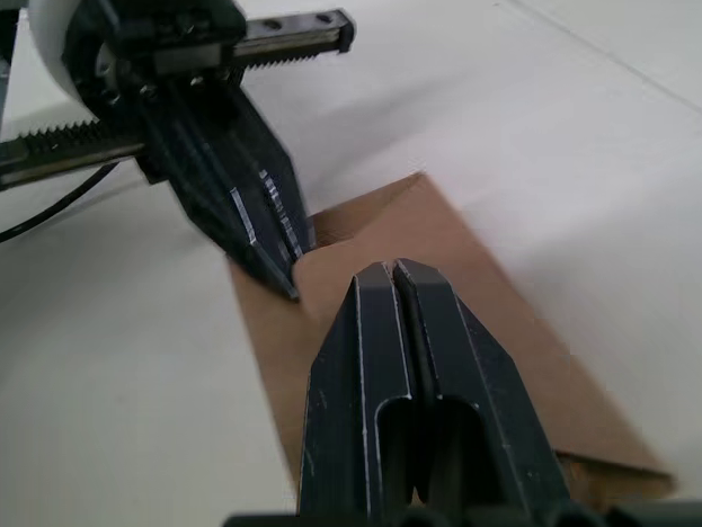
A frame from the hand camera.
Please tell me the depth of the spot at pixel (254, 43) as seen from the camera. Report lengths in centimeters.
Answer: 14.3
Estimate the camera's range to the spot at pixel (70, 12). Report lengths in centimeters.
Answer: 12.6
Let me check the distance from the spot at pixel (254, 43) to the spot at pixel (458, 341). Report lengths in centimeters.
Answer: 12.3
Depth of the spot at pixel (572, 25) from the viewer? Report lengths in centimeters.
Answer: 30.1
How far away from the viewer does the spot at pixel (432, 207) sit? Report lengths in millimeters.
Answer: 125
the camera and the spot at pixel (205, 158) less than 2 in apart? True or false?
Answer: False
